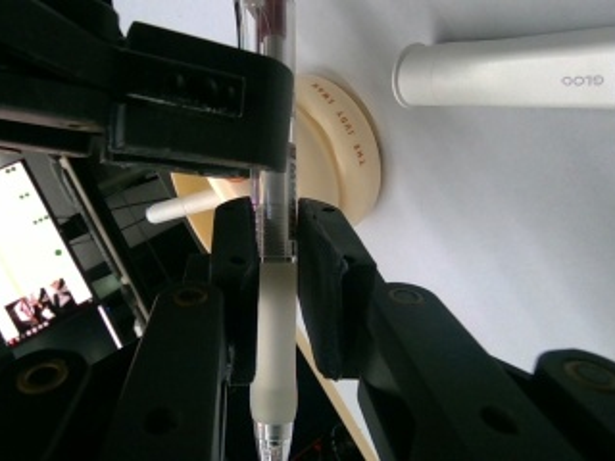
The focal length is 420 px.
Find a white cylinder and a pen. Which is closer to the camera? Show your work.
White cylinder: pixel (514, 66), depth ~ 13.9 cm
Pen: pixel (271, 317), depth ~ 9.0 cm
Comparison: 9.0 < 13.9
Closer to the camera: pen
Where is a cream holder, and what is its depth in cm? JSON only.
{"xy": [341, 152], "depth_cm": 22.2}
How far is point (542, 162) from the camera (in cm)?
16.6
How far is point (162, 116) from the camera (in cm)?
8.3
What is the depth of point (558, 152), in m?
0.159
